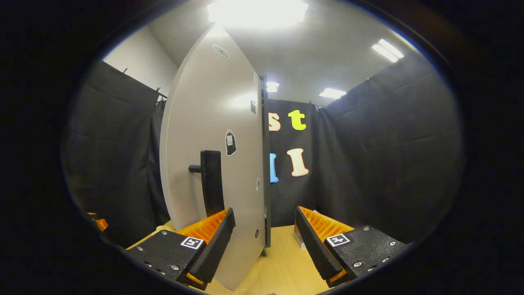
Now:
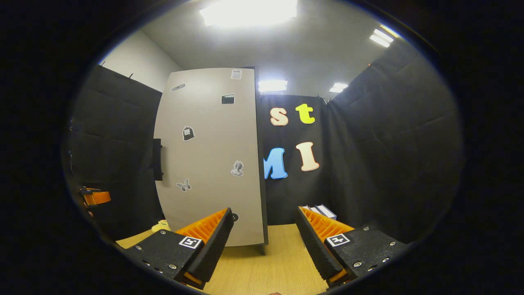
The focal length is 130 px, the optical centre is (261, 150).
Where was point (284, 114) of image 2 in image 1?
[277, 119]
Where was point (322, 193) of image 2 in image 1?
[311, 197]
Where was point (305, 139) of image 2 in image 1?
[296, 145]
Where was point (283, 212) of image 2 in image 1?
[276, 215]
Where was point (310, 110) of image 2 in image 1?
[302, 116]
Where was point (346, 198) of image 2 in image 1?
[334, 202]
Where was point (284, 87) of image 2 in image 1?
[275, 90]
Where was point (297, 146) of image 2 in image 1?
[288, 152]
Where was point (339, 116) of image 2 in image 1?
[329, 124]
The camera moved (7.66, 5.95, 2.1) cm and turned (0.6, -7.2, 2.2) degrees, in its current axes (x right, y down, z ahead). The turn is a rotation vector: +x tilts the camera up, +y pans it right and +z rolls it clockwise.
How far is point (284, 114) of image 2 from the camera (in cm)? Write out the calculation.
Match in image 1: (277, 119)
Lens distortion: too large to triangulate
Estimated depth ≈ 123.3 cm
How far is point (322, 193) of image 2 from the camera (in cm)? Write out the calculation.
Match in image 1: (311, 197)
Lens distortion: too large to triangulate
Estimated depth ≈ 95.9 cm
